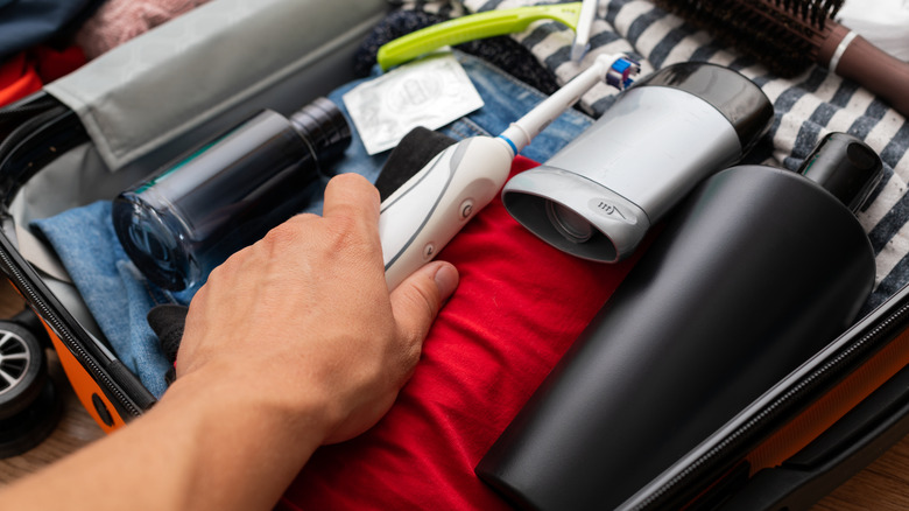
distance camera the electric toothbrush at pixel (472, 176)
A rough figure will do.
18 inches from the camera.
